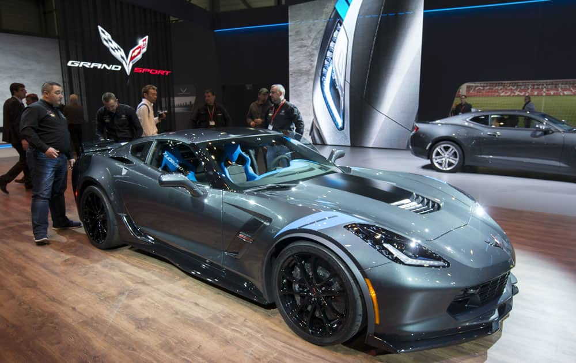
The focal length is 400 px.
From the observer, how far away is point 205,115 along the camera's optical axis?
638cm

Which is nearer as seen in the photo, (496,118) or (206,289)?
(206,289)

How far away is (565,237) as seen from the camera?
3781 mm

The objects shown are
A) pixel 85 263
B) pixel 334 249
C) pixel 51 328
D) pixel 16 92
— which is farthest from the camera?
pixel 16 92

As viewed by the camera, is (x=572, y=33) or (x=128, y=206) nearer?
(x=128, y=206)

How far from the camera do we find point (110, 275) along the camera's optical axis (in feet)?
10.2

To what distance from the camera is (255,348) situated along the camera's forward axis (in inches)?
84.4

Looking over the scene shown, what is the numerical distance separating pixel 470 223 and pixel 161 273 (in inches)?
90.0

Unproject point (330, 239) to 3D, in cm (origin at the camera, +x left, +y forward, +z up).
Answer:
(-21, 197, -29)

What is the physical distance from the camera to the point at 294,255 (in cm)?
213

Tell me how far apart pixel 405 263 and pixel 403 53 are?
9140 mm

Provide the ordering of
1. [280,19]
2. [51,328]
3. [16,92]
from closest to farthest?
[51,328] → [16,92] → [280,19]

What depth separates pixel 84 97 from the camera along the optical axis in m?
9.65

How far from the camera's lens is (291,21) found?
11.5 m

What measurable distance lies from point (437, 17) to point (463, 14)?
0.60 metres

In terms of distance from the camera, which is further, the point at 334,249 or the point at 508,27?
the point at 508,27

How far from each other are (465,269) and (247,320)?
1300mm

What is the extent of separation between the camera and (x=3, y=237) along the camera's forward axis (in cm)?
406

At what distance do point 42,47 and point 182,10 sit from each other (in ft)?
21.0

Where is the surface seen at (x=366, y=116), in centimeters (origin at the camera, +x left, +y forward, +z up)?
(-211, 1062, 174)

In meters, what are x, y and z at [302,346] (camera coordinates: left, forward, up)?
(-0.08, 2.14, -0.89)

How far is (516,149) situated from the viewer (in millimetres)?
6449

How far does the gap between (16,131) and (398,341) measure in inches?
255
